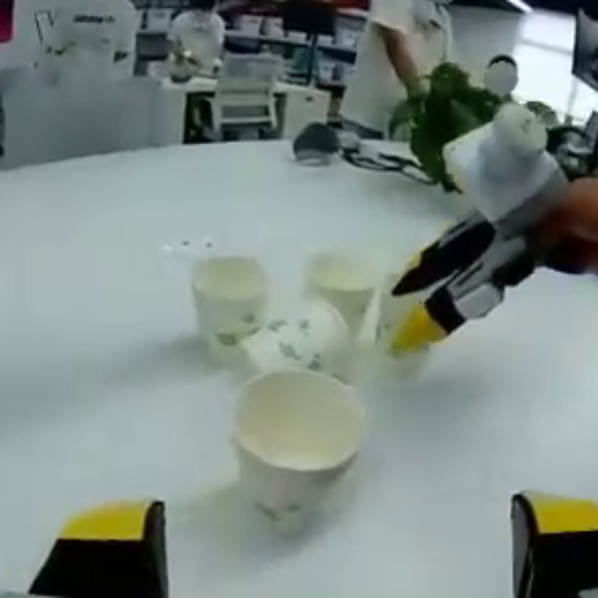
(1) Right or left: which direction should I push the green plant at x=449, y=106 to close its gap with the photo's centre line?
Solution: left
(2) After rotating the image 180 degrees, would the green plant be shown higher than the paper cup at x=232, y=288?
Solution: no
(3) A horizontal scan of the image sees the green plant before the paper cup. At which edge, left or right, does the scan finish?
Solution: left
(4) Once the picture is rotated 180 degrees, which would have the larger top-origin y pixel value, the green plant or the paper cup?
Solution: the green plant
